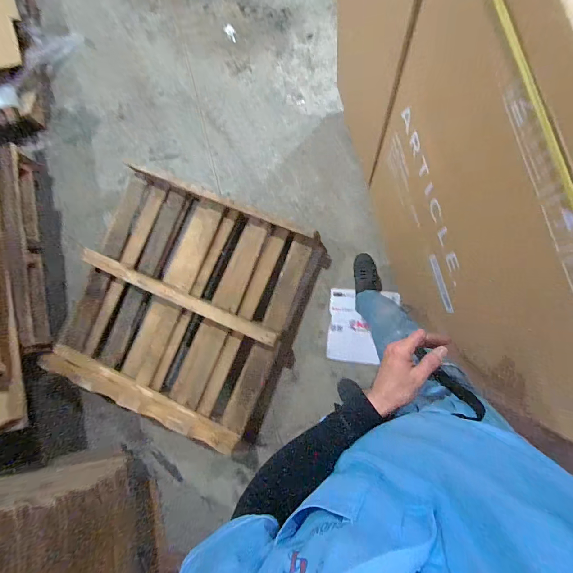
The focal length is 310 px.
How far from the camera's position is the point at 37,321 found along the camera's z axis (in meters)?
1.499

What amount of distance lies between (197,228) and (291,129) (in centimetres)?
67.2

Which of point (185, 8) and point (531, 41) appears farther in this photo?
point (185, 8)

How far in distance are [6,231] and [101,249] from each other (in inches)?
14.49

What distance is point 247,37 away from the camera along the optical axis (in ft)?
5.239

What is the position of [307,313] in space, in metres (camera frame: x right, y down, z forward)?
(0.099, 0.127, 1.479)

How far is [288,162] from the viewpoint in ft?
5.093

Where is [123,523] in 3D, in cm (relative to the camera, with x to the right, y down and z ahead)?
(-68.3, 99.2, 130.4)

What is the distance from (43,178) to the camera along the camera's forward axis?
1625 millimetres

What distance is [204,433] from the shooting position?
1252mm

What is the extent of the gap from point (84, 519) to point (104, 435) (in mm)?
384

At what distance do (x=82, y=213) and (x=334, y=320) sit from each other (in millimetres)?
1445

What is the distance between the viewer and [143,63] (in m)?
1.698

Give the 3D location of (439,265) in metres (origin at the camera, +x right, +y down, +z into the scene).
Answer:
(0.382, -0.052, 0.779)

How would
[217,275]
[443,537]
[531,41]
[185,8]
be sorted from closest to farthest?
1. [443,537]
2. [531,41]
3. [217,275]
4. [185,8]

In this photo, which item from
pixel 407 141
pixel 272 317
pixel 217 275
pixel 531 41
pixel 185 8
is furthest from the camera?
pixel 185 8

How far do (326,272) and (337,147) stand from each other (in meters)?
0.601

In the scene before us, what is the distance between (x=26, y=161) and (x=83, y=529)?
1665mm

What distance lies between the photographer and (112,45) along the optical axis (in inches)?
66.46

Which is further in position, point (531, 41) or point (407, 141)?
point (407, 141)

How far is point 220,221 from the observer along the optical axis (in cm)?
144.9

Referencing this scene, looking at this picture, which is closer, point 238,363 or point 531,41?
point 531,41

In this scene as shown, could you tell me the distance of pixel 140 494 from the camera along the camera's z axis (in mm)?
1429
